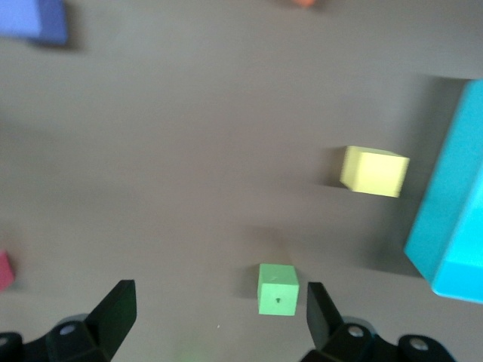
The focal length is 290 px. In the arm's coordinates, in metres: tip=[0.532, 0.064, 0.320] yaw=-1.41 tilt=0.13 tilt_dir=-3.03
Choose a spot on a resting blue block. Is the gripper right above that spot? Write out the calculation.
Resting blue block: at (38, 20)
Going straight down, the gripper lands at: (235, 170)
Error right in the image ≈ -0.244 m
Error up in the image ≈ 0.210 m
Image right, in the arm's axes = (cos(yaw), sin(yaw)) = (cos(-1.41), sin(-1.41)) = (0.160, -0.987)
Image up, in the arm's axes = (-sin(yaw), cos(yaw)) = (0.987, 0.160)
Move = error right * image right + error up * image up = -0.244 * (0.160, -0.987) + 0.210 * (0.987, 0.160) = (0.168, 0.274) m
Goal = tip + move = (0.532, 0.064) + (0.168, 0.274) = (0.700, 0.338) m
Distance to move = sqrt(0.168^2 + 0.274^2) = 0.321 m
Lined up (within 0.02 m)? 0.321 >= 0.02, so no
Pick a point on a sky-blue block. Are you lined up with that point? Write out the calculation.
Sky-blue block: at (445, 241)
Going straight down, the gripper lands at: (235, 170)
Error right in the image ≈ 0.300 m
Error up in the image ≈ -0.091 m
Image right, in the arm's axes = (cos(yaw), sin(yaw)) = (cos(-1.41), sin(-1.41)) = (0.160, -0.987)
Image up, in the arm's axes = (-sin(yaw), cos(yaw)) = (0.987, 0.160)
Move = error right * image right + error up * image up = 0.300 * (0.160, -0.987) + (-0.091) * (0.987, 0.160) = (-0.042, -0.311) m
Goal = tip + move = (0.532, 0.064) + (-0.042, -0.311) = (0.490, -0.247) m
Distance to move = sqrt((-0.042)^2 + (-0.311)^2) = 0.314 m
Lined up (within 0.02 m)? 0.314 >= 0.02, so no
